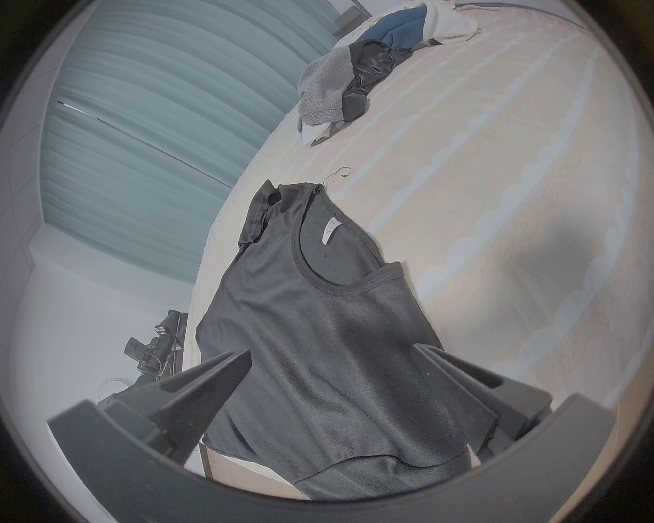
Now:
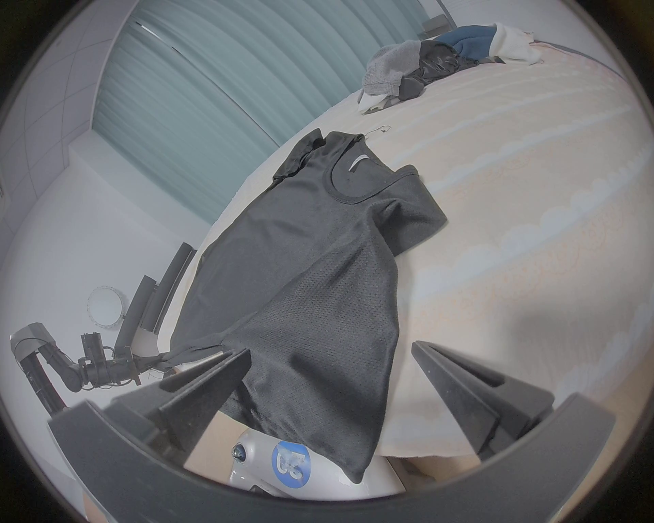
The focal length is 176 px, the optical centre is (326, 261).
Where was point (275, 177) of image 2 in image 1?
[240, 243]
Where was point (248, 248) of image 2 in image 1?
[244, 340]
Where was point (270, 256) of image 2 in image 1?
[276, 359]
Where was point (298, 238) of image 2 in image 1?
[298, 342]
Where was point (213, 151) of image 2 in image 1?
[169, 211]
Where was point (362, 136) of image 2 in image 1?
[321, 186]
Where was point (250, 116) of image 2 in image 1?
[194, 166]
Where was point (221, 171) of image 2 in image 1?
[183, 228]
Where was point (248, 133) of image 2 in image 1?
[197, 183]
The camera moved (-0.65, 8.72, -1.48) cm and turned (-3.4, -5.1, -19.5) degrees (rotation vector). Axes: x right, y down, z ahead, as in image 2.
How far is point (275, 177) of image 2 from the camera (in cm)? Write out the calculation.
Match in image 1: (240, 243)
Lens distortion: too large to triangulate
Depth ≈ 39.5 cm
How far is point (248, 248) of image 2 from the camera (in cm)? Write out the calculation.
Match in image 1: (244, 340)
Lens distortion: too large to triangulate
Depth ≈ 28.5 cm
